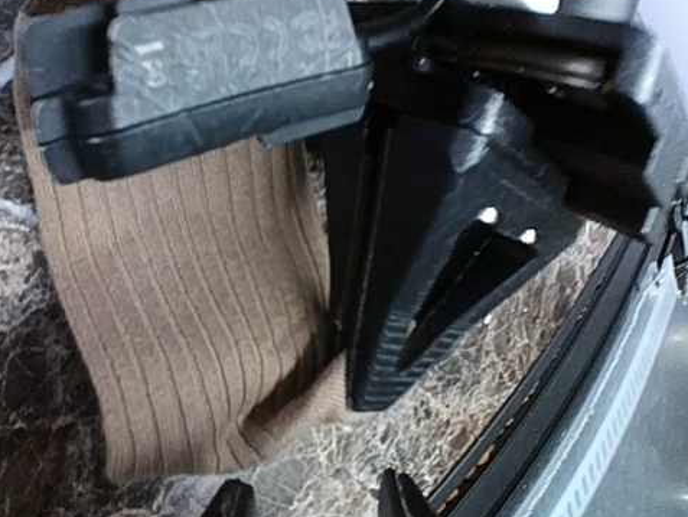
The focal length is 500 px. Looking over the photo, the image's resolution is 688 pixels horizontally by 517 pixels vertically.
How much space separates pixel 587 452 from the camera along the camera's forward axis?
272mm

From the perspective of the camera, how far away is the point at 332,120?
0.078m

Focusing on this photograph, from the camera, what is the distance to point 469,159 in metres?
0.091

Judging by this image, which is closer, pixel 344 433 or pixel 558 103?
pixel 558 103

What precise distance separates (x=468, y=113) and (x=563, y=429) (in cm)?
23.1

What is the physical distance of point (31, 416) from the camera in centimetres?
10.1

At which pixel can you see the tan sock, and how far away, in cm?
(196, 306), 13.0 cm

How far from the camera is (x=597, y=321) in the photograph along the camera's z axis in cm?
29.6

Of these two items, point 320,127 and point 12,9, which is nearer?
point 320,127

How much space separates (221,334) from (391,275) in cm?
5.2

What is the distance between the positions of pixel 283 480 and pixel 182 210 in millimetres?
89

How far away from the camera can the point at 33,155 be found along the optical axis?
10.5cm

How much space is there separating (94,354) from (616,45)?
131 millimetres

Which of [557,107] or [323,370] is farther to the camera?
[323,370]

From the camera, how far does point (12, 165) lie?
104mm

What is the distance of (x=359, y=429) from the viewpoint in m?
0.166

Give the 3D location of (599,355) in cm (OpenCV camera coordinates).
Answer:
(16.8, 6.5, 29.2)

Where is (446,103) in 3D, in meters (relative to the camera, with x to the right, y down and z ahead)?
(0.020, -0.030, 0.092)
